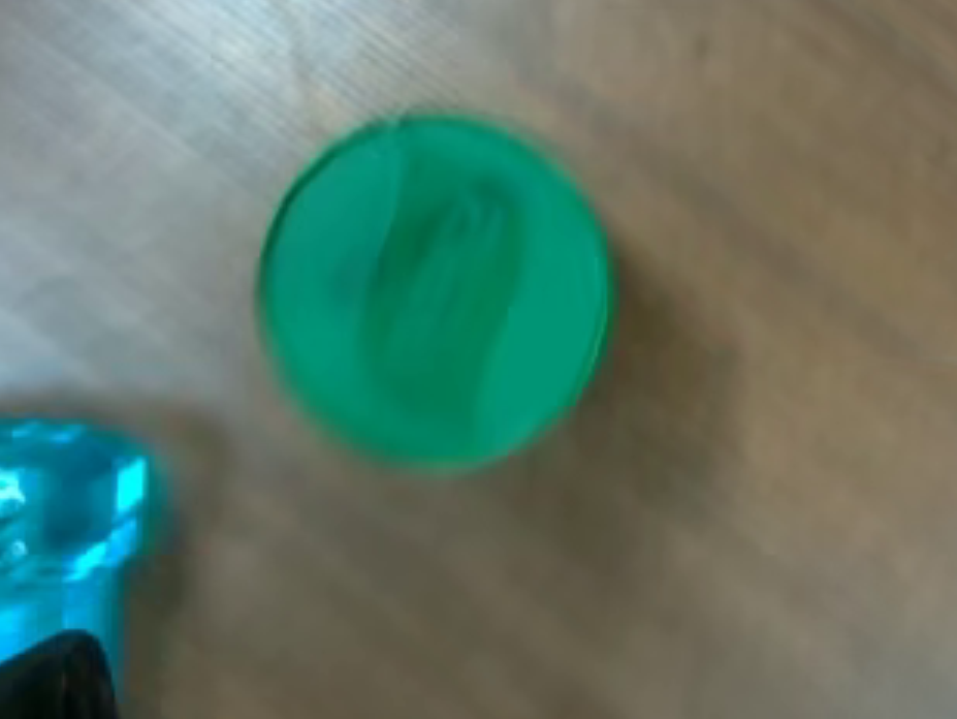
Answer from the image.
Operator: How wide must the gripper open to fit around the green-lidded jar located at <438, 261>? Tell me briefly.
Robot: About 6.4 centimetres across.
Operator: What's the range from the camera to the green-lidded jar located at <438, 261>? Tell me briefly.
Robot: Estimated at 18.1 centimetres.
